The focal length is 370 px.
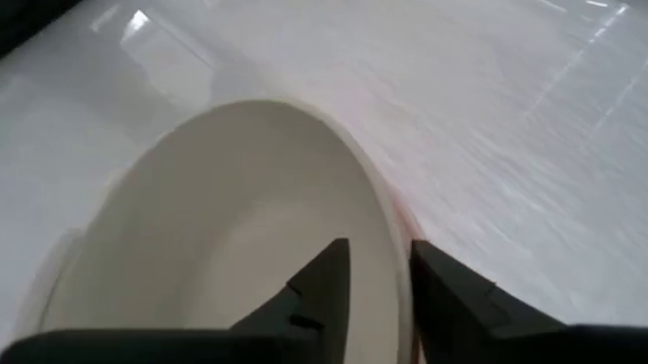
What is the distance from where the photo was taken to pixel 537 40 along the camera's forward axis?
30.9 cm

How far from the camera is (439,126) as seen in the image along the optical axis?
29.2 cm

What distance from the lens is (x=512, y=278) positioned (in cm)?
22.6

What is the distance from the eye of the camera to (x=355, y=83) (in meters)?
0.334

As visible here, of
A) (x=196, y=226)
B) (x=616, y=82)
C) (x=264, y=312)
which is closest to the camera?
(x=264, y=312)

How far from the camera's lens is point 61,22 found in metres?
0.454

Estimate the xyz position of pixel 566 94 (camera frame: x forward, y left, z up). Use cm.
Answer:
(27.8, -18.8, 6.8)

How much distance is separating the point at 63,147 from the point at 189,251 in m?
0.302

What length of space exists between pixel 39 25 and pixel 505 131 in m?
0.510

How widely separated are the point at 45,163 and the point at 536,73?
0.466 meters

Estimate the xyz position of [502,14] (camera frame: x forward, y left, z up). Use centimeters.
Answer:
(33.3, -16.3, 15.3)

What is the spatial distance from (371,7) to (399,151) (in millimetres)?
178

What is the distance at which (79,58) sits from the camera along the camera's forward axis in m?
0.449

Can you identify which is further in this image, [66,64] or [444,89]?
[66,64]

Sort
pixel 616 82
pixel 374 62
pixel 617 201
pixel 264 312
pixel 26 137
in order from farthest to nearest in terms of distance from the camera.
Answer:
pixel 26 137 > pixel 374 62 > pixel 616 82 > pixel 617 201 > pixel 264 312

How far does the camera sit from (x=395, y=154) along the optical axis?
0.290 meters

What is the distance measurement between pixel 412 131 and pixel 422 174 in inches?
1.56

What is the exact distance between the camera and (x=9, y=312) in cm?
30.6

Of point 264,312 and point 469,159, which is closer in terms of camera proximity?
point 264,312

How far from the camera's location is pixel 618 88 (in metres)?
0.270

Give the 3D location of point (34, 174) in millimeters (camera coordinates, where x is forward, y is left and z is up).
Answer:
(377, 288, 8)

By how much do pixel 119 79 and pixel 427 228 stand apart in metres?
0.368

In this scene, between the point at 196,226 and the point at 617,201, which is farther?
the point at 617,201
